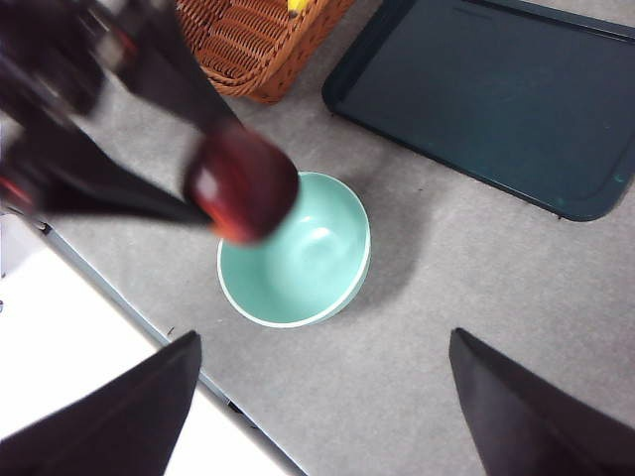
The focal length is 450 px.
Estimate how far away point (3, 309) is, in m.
0.48
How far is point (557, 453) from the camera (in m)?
0.07
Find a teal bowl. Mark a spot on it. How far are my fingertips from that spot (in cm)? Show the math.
Where the fingertips would meet: at (328, 344), depth ≈ 12.3 cm
Teal bowl: at (294, 280), depth ≈ 36.9 cm
Ahead = object depth - fingertip depth = 36.9 - 12.3 = 24.6 cm
Right of the fingertips ≈ -2.7 cm
Down from the fingertips ≈ 0.6 cm
Straight-line distance = sqrt(ahead^2 + right^2 + down^2) = sqrt(24.6^2 + (-2.7)^2 + 0.6^2) = 24.8 cm
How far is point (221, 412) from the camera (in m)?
0.36
